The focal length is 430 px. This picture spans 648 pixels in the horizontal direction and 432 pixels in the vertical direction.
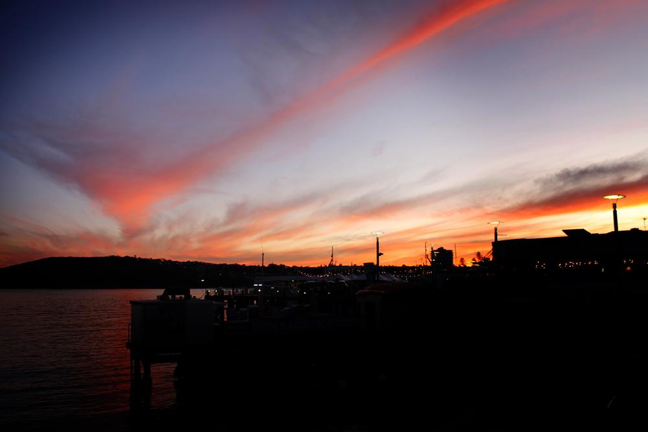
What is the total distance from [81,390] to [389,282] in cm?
2354

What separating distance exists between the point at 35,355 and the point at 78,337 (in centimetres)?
1647

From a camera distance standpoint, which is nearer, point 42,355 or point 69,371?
point 69,371

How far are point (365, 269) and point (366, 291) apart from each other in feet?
33.4

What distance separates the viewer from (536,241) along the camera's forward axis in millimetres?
51750

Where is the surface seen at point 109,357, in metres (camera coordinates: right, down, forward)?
(-22.70, 15.04, 45.50)

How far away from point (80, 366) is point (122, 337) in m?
23.6

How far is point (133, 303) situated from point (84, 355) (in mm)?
27926

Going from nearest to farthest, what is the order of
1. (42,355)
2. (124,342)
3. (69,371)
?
(69,371)
(42,355)
(124,342)

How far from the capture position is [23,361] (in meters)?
43.9

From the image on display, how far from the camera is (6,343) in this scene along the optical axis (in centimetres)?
5650

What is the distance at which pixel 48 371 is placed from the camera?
127ft

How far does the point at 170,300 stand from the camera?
27000mm

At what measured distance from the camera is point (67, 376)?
36.3 m

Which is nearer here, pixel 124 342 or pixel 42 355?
pixel 42 355

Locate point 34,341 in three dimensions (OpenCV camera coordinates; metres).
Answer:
(-39.46, 17.11, 58.41)

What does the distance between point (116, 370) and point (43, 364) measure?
30.6ft

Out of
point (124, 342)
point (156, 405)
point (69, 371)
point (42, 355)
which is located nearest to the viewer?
point (156, 405)

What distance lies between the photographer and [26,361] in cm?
4359

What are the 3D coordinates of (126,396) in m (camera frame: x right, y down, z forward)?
(-13.32, 12.16, 28.97)

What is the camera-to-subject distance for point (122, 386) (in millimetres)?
31891

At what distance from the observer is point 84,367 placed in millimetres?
40250
